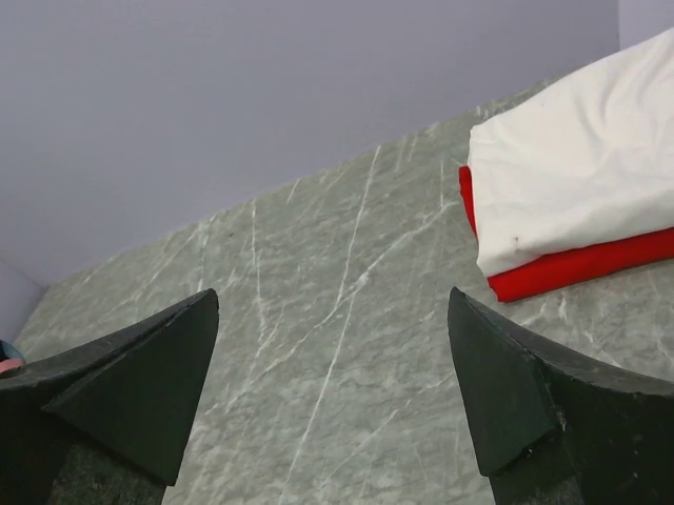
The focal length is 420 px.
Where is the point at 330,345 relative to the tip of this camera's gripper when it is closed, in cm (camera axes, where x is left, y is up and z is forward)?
(1.2, -8.5, 30.3)

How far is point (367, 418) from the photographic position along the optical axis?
0.379m

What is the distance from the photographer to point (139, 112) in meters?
0.640

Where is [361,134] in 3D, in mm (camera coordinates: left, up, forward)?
(-26, 188, 667)

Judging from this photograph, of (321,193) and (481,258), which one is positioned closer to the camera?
(481,258)

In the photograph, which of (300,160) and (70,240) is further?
(70,240)

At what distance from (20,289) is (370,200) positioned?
0.816m

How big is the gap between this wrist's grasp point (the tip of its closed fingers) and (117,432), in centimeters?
7.9

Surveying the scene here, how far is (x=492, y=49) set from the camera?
0.576 m

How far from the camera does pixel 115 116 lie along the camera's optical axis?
25.35 inches

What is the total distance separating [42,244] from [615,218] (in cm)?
98.2

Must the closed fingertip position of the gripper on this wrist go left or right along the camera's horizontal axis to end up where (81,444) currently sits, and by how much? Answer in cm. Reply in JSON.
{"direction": "left", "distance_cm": 4.2}

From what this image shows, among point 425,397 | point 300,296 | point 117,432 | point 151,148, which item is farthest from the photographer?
point 151,148

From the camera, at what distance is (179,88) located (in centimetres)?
61.4

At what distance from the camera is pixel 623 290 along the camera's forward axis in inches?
13.85

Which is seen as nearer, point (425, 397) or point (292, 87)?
point (425, 397)

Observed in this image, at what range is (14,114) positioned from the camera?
0.641 m

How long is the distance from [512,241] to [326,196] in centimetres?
33.7

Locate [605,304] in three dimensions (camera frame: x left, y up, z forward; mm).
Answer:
(-222, -46, 352)

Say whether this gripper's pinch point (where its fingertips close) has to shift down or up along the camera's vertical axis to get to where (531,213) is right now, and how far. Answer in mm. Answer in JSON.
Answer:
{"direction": "up", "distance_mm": 53}

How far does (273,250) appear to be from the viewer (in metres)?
0.614

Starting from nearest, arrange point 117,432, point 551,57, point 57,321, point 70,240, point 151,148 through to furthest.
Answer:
point 117,432, point 551,57, point 151,148, point 57,321, point 70,240

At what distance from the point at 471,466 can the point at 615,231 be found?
220mm

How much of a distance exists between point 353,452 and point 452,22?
53.8 centimetres

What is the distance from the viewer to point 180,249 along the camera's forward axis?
0.737 metres

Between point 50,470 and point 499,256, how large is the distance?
14.29 inches

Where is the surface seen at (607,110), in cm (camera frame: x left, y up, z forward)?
(-25.2, 13.5, 39.5)
